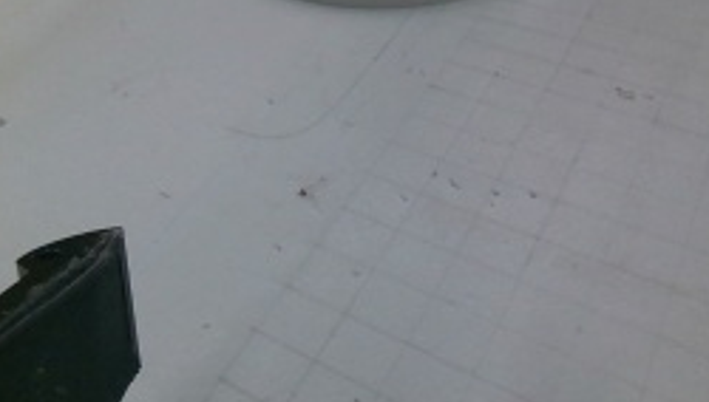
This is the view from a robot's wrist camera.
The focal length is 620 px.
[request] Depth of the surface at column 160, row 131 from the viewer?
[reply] 275 millimeters
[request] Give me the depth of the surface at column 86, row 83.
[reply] 302 millimeters
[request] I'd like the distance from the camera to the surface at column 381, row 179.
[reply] 247 millimeters
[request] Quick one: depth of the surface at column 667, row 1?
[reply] 310 millimeters
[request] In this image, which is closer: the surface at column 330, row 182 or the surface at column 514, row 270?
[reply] the surface at column 514, row 270
